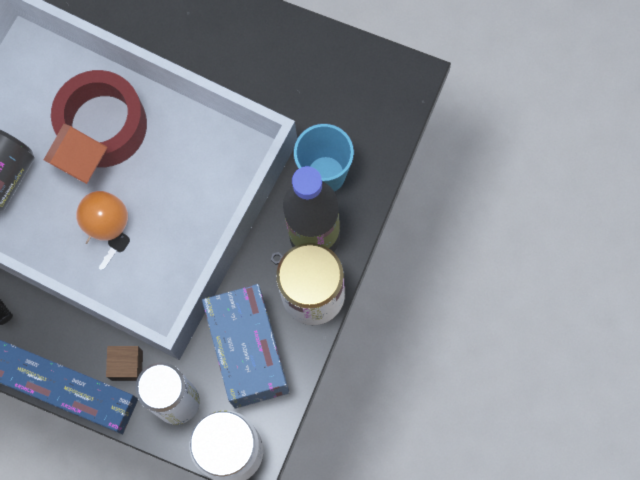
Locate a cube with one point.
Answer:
(75,153)

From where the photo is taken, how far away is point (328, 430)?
6.917 feet

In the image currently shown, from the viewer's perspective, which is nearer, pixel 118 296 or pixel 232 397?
pixel 232 397

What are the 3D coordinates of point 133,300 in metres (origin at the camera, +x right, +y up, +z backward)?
(-0.220, -0.071, -1.532)

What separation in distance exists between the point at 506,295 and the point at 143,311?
0.81m

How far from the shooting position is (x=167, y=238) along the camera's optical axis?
154.9 cm

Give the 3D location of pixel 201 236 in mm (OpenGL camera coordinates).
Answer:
(-141, 4, -1548)

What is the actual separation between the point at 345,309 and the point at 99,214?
30.6 centimetres

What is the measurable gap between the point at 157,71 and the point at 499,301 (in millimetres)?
833

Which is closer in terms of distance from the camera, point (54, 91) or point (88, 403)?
point (88, 403)

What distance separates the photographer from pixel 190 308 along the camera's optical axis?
145.4 centimetres

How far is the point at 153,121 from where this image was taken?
1586 mm

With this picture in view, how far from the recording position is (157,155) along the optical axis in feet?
5.17

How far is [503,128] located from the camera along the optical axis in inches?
87.56

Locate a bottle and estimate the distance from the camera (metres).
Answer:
[311,210], 1.373 metres

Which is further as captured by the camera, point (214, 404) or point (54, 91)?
point (54, 91)

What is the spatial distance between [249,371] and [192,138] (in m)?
0.31

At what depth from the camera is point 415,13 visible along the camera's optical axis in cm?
228.1

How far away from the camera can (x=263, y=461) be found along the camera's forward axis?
148.5cm
